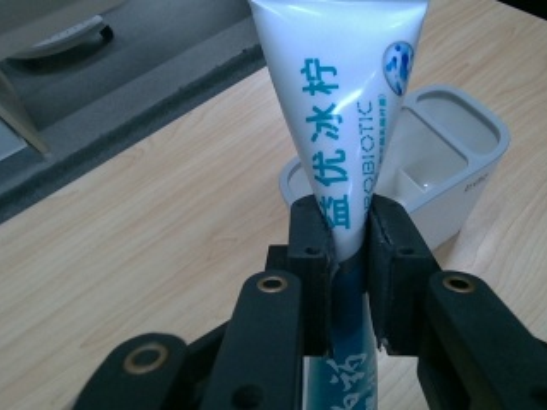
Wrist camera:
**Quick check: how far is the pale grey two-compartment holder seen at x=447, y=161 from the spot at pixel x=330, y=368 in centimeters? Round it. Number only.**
19

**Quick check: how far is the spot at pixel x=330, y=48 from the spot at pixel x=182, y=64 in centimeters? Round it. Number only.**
159

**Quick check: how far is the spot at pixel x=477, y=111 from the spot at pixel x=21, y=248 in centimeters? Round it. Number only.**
43

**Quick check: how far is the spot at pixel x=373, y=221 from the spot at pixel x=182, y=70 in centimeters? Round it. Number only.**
155

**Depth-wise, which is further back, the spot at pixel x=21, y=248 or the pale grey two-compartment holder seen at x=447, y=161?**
spot at pixel x=21, y=248

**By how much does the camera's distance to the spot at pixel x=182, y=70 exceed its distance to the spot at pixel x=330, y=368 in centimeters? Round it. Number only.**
140

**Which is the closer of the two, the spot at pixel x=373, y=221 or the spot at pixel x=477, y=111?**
spot at pixel x=373, y=221

